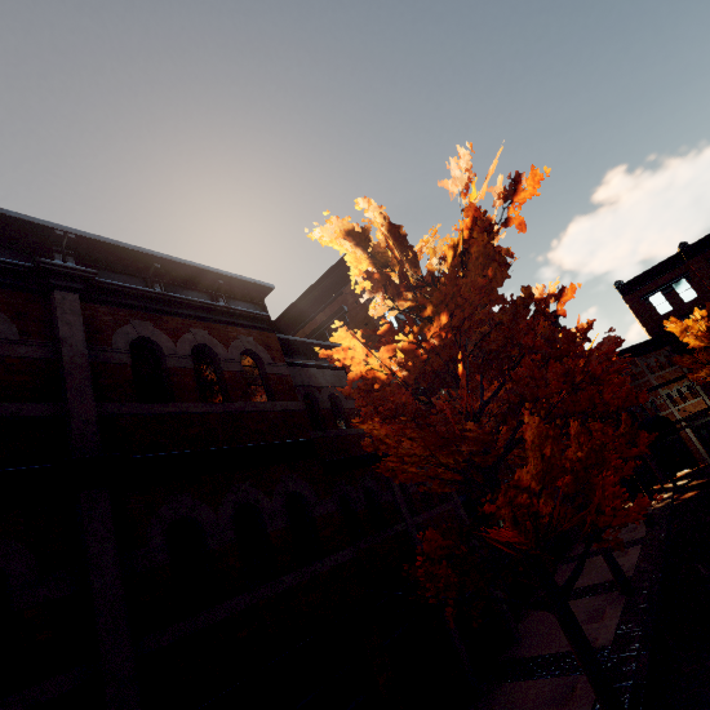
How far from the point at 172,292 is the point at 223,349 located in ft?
4.31

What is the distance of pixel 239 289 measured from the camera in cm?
852

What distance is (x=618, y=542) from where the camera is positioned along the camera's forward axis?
6.38 metres

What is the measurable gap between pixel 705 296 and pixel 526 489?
3666cm

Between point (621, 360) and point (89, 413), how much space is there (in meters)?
8.19

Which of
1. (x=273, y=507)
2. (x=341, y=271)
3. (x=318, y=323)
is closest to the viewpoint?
(x=273, y=507)

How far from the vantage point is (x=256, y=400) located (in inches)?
299

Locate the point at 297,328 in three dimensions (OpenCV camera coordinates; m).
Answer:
(-2.78, -1.26, 20.04)

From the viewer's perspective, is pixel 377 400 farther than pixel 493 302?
No

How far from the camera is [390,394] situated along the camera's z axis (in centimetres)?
654

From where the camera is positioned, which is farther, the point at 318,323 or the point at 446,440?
the point at 318,323

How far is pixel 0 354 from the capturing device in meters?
4.85

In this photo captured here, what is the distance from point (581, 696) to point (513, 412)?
587 cm

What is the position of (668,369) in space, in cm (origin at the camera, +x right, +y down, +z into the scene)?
(2451, 119, 3240)

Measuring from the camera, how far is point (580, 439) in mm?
12890

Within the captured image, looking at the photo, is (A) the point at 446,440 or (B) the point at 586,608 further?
(B) the point at 586,608

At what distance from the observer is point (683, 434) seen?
99.3ft

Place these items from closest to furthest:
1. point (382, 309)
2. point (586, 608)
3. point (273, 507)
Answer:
point (273, 507) → point (382, 309) → point (586, 608)

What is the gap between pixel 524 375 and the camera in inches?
294

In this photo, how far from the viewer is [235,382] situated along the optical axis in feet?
23.8

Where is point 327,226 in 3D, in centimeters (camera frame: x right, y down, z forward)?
(-57, -264, 864)

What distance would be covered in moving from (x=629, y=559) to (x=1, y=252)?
19874 millimetres

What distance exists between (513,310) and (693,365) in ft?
106
